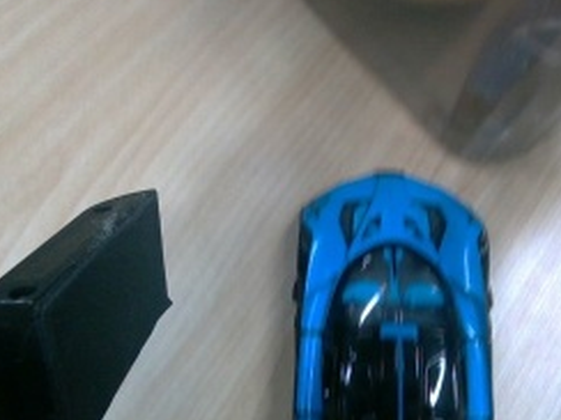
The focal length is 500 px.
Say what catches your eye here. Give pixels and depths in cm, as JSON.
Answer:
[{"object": "blue car", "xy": [394, 324], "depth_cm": 15.8}]

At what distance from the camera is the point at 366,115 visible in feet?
0.707

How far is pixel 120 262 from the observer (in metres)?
0.086

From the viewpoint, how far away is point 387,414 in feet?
0.485

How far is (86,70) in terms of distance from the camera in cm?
23.7

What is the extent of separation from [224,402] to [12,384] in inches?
4.82

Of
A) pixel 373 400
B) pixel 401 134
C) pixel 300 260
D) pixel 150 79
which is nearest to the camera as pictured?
pixel 373 400

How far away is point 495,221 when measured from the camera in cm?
19.4

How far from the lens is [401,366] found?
152mm

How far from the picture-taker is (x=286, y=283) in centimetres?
19.4

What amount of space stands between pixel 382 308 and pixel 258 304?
53 millimetres

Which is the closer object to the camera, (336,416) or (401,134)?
(336,416)

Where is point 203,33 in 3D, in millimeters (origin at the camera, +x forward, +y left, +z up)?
(238, 36, 84)

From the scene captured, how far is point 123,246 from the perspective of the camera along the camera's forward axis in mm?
88

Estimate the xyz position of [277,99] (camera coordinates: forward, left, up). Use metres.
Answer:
(0.222, 0.001, 0.049)

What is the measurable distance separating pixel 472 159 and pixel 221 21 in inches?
5.24

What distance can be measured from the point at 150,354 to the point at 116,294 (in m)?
0.114
